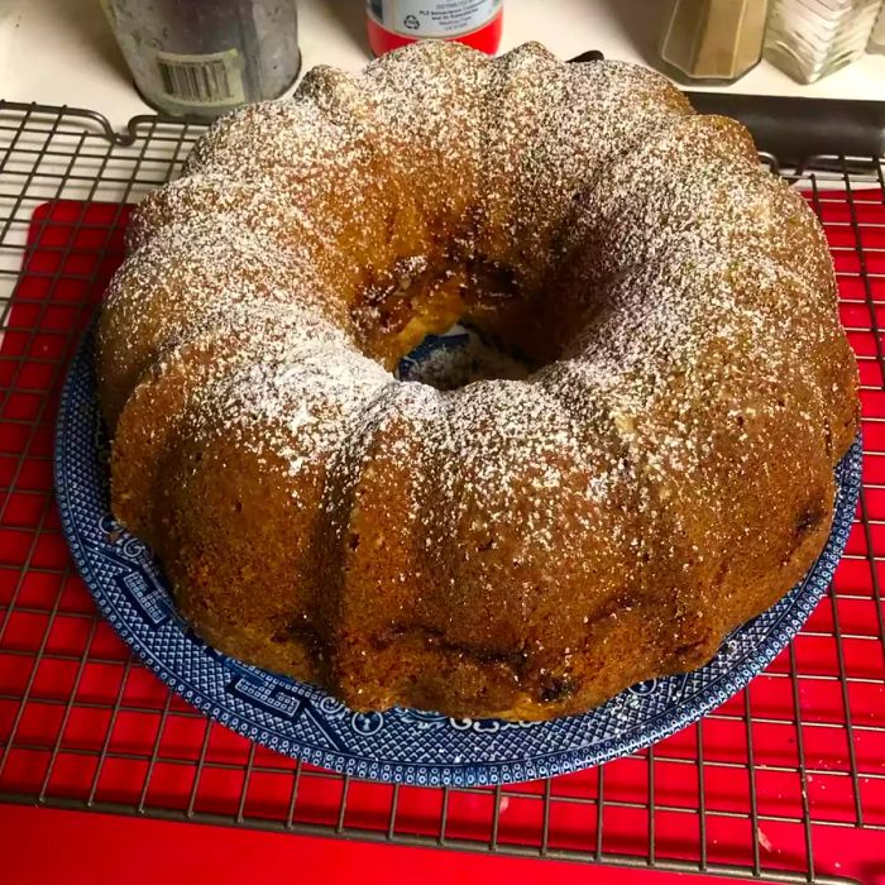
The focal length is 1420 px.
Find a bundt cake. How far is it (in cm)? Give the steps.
Position in the image: (489, 465)
Opposite edges: (97, 377), (850, 383)
Size in the image = √((850 − 97)² + (383 − 377)²) = 753 px
Actual size ≈ 24.2 cm
Depth = focal length × actual size ÷ size in the image = 1420 × 24.2 ÷ 753 = 45.6 cm
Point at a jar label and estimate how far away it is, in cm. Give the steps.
Position in the image: (201, 77)
Opposite edges: (157, 72), (242, 82)
Size in the image = √((242 − 157)² + (82 − 72)²) = 86 px
Actual size ≈ 3.8 cm
Depth = focal length × actual size ÷ size in the image = 1420 × 3.8 ÷ 86 = 62.7 cm
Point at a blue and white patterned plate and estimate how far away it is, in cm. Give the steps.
Position in the image: (384, 733)
Opposite edges: (94, 594), (720, 702)
Size in the image = √((720 − 94)² + (702 − 594)²) = 635 px
Actual size ≈ 20.5 cm
Depth = focal length × actual size ÷ size in the image = 1420 × 20.5 ÷ 635 = 45.8 cm
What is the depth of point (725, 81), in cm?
68.0
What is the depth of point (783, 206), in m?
0.494
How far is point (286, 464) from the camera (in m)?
0.439
